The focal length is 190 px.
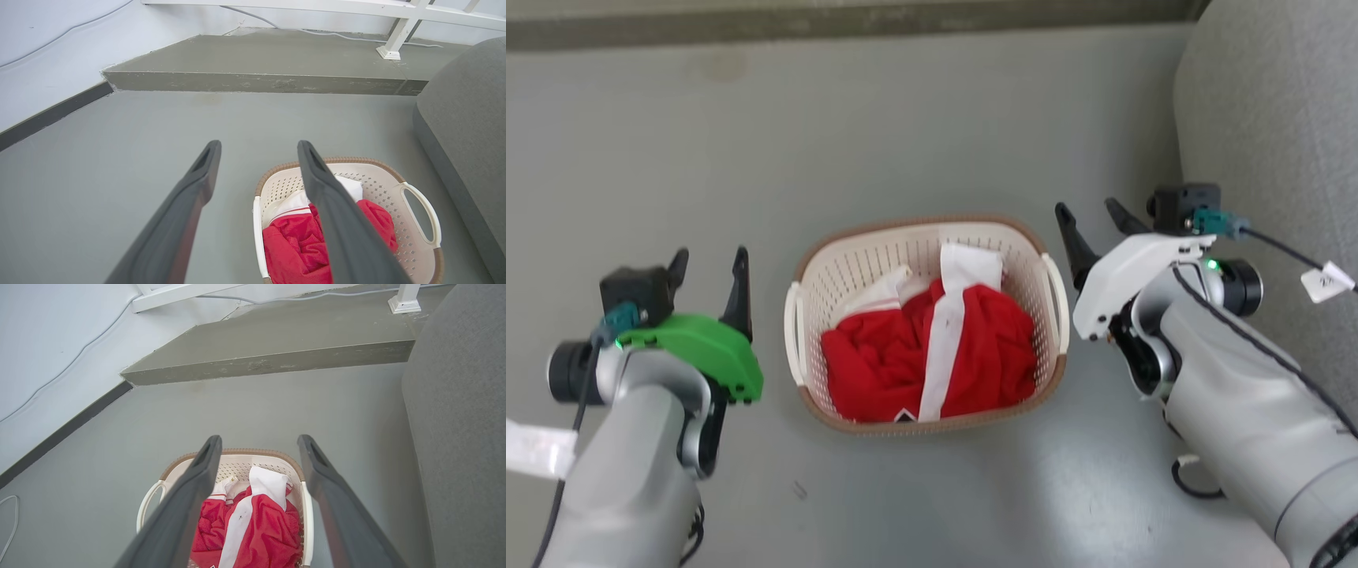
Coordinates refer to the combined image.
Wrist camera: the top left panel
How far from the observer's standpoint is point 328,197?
0.069 meters

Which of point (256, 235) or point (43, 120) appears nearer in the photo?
point (256, 235)

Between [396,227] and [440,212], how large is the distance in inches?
8.11

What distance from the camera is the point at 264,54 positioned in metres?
0.680

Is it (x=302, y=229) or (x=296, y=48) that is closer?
(x=302, y=229)

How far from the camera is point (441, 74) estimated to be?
44.8 centimetres

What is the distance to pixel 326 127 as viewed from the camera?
588mm

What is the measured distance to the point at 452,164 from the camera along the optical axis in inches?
16.06

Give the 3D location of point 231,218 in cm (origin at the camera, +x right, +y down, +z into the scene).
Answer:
(-4.5, 18.6, 42.3)

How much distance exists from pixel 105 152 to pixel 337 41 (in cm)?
88.8

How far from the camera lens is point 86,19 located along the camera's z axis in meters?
0.474

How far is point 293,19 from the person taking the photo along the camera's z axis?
0.801 metres

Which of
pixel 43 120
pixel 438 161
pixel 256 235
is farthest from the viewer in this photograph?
pixel 43 120

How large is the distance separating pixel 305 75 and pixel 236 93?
238 millimetres

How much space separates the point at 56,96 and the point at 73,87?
51 mm

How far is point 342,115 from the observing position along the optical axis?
621 millimetres

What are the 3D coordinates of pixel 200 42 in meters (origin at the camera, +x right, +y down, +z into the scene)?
(-0.190, -0.343, 0.711)
